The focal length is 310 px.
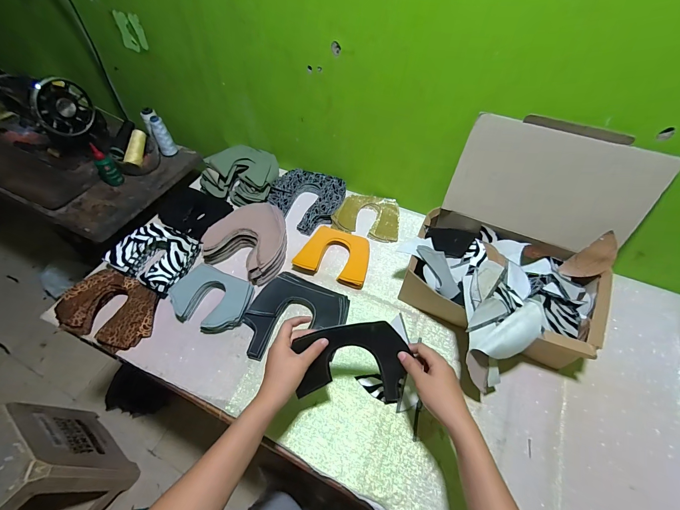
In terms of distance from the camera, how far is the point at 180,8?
67.5cm

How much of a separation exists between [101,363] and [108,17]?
117.6 centimetres

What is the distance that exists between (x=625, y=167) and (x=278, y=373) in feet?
2.071

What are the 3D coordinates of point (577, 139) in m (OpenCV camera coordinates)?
(0.397, -0.193, 0.528)

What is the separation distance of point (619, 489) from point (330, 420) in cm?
43.8

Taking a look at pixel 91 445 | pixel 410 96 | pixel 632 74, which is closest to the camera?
pixel 632 74

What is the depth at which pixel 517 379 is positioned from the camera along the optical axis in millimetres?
554

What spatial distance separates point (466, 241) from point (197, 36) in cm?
75.6

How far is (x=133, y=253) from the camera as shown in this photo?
0.655 metres

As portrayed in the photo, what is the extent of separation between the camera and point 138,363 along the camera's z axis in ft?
1.857

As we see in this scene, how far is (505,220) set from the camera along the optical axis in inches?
24.63

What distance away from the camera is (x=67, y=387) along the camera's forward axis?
1.184m

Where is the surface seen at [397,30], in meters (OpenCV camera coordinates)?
(0.098, -0.382, 0.533)

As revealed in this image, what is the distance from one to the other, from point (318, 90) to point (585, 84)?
47.3 centimetres

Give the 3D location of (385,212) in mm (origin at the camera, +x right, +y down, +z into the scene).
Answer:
(112, -105, 776)

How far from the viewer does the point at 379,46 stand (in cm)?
56.0

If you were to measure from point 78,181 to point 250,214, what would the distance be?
0.509 metres

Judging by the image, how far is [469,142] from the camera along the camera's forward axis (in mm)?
594

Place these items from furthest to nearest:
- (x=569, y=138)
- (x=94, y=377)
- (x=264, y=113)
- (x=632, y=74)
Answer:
1. (x=94, y=377)
2. (x=264, y=113)
3. (x=569, y=138)
4. (x=632, y=74)

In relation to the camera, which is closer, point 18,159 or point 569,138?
point 569,138

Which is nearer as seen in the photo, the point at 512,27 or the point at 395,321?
the point at 512,27

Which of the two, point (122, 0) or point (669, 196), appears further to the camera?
point (122, 0)

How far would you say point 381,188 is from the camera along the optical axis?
31.26 inches
